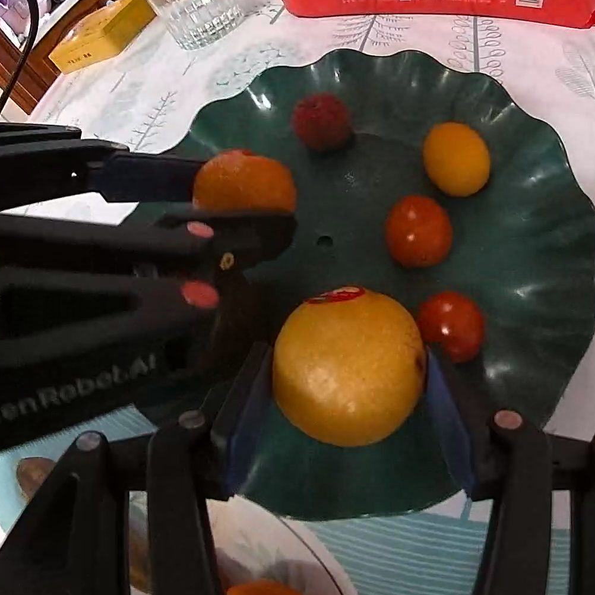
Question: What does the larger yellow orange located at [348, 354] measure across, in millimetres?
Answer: Approximately 47 millimeters

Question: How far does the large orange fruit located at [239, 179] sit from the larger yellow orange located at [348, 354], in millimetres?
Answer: Approximately 70 millimeters

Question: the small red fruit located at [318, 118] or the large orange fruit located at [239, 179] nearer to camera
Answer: The large orange fruit

